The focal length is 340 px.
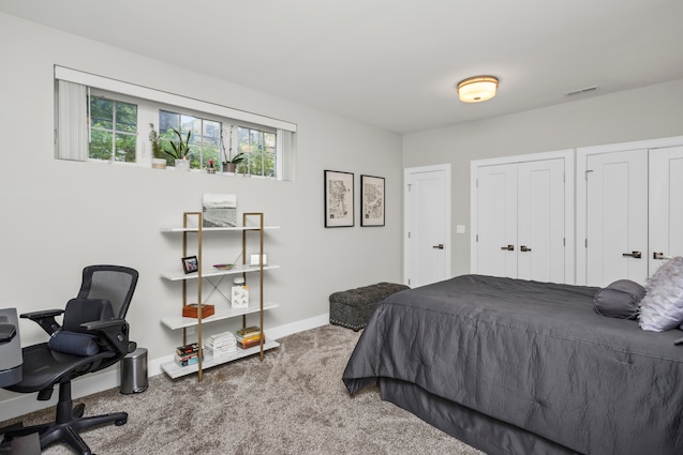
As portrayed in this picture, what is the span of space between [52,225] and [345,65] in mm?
2596

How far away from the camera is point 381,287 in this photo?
14.9 ft

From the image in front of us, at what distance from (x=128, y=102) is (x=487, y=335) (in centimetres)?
326

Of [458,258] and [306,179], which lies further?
[458,258]

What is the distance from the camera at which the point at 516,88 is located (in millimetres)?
3495

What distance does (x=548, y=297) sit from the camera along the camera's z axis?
2361 millimetres

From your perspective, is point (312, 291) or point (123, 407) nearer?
point (123, 407)

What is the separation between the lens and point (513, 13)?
2244 millimetres

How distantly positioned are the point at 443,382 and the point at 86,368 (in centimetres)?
207

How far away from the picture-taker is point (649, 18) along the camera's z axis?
2.30 m

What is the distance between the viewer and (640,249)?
11.4ft

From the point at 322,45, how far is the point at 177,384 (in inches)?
115

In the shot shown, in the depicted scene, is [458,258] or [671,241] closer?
[671,241]

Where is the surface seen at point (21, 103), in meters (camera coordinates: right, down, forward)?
(-2.17, -0.85, 2.33)

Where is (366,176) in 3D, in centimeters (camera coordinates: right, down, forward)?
(35, -72, 479)

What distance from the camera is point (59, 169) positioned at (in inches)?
97.3

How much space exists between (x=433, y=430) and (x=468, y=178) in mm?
3414

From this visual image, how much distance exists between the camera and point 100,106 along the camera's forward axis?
2.76 meters

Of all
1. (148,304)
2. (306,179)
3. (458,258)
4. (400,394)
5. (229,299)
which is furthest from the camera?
(458,258)

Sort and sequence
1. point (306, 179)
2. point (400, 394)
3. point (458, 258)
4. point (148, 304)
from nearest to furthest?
point (400, 394), point (148, 304), point (306, 179), point (458, 258)

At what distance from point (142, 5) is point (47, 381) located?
2254 mm

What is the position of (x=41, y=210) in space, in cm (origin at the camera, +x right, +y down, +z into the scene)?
(-211, -12, 240)

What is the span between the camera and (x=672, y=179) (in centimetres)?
331
